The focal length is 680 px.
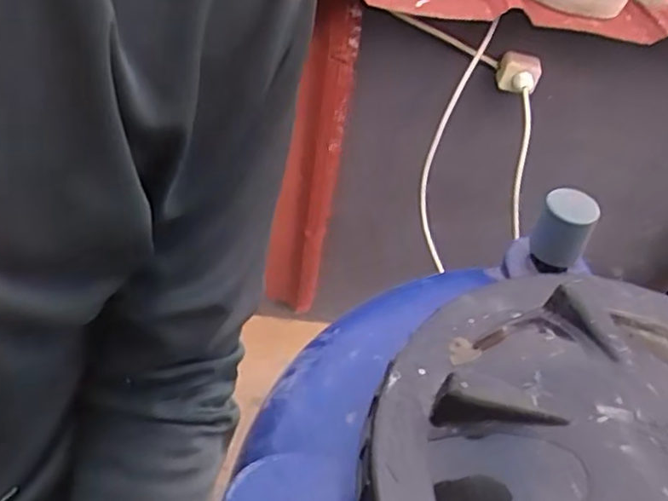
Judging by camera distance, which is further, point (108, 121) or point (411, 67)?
point (411, 67)

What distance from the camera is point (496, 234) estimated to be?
1.235 metres

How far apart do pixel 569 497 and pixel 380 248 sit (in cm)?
92.7

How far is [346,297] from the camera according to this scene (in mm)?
1454

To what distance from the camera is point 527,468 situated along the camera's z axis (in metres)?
0.496

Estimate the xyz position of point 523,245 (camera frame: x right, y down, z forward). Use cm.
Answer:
(21.0, -0.5, 74.5)

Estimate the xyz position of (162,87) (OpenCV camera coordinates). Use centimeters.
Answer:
(-6.0, -5.8, 24.5)

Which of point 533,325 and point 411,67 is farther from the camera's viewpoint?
point 411,67

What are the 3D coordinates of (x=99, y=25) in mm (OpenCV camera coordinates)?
(-72, -70, 215)

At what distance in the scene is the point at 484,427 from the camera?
1.679 ft

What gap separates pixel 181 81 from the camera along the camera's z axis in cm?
24.8

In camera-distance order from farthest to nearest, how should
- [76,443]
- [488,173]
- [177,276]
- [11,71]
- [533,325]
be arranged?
[488,173], [533,325], [76,443], [177,276], [11,71]

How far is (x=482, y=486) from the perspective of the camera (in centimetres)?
53.8

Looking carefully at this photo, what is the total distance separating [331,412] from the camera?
0.594 metres

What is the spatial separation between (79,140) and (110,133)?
1.0 cm

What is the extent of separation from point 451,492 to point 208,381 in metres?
0.209

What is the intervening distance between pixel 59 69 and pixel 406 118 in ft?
3.550

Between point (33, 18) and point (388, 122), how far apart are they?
3.650ft

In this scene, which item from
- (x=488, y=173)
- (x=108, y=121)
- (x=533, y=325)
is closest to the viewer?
(x=108, y=121)

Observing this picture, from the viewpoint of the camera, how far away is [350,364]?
0.638 meters

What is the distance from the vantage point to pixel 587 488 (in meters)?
0.458

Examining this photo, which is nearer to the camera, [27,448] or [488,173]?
[27,448]

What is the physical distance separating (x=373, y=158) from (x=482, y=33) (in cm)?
32.2
